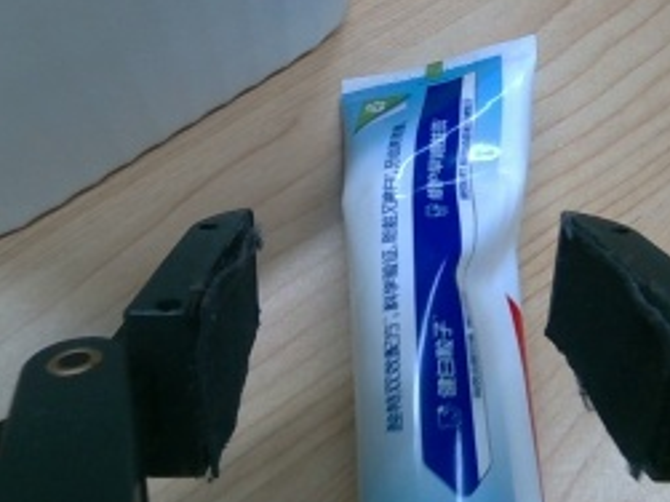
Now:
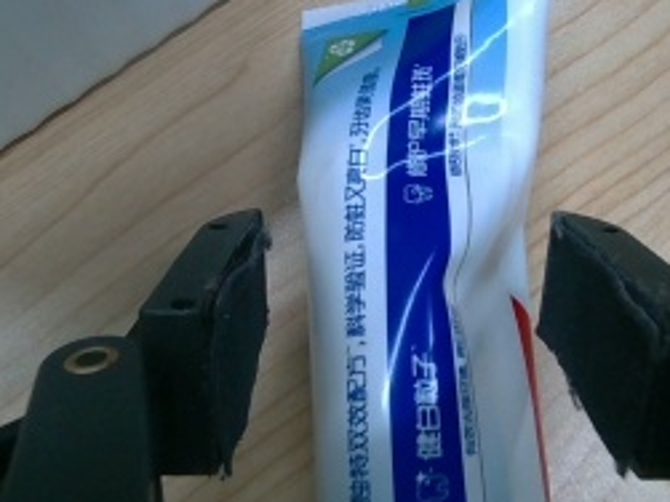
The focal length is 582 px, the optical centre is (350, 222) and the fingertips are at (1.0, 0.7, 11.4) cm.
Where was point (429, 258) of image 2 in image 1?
[446, 255]
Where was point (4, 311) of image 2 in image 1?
[98, 303]
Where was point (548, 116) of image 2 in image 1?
[534, 164]
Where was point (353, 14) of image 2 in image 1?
[383, 83]
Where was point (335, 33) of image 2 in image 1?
[369, 96]
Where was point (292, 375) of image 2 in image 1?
[338, 353]
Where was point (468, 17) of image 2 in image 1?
[473, 86]
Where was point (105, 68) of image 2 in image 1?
[186, 117]
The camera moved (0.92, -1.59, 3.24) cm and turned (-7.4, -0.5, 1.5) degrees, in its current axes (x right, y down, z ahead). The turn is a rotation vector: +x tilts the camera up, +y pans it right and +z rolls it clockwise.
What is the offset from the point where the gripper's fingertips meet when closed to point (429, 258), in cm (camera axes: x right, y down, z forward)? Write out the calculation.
Same point in image 1: (446, 255)
Lens distortion: small
Without the rotation = (446, 255) rotated by (7.4, 0.5, -1.5) degrees = (451, 177)
Shift in y = 177 - 258 = -81 px
Pixels from centre = 177 - 222 = -45 px
Depth = (focal length × move down - pixels from centre × move ahead) / shift = (582 × (-1.59) - (-45) × 3.24) / (-81) = (-925.38 - (-145.8)) / (-81) = -779.58 / (-81) = 9.6 cm
Right of the camera = (x - centre x) × depth / focal length = (429 - 350) × 9.6 / 582 = 1.3 cm
Down from the camera = (y - centre y) × depth / focal length = (258 - 222) × 9.6 / 582 = 0.6 cm
From the fingertips = (right, down, depth) - fingertips = (1.3, 0.6, 9.6) - (1.0, 0.7, 11.4) = (0.3, -0.1, -1.8) cm
Between the fingers? yes
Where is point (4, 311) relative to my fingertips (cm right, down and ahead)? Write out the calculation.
Same point in image 1: (98, 303)
Lens distortion: small
Without the rotation = (98, 303) rotated by (7.4, 0.5, -1.5) degrees = (108, 234)
Shift in x = 108 - 4 = 104 px
Pixels from centre = 108 - 350 = -242 px
Depth = (focal length × move right - pixels from centre × move ahead) / shift = (582 × 0.92 - (-242) × 3.24) / 104 = (535.44 - (-784.08)) / 104 = 1319.52 / 104 = 12.7 cm
Right of the camera = (x - centre x) × depth / focal length = (4 - 350) × 12.7 / 582 = -7.6 cm
Down from the camera = (y - centre y) × depth / focal length = (311 - 222) × 12.7 / 582 = 1.9 cm
From the fingertips = (right, down, depth) - fingertips = (-7.6, 1.9, 12.7) - (1.0, 0.7, 11.4) = (-8.6, 1.2, 1.3) cm
Between the fingers? no
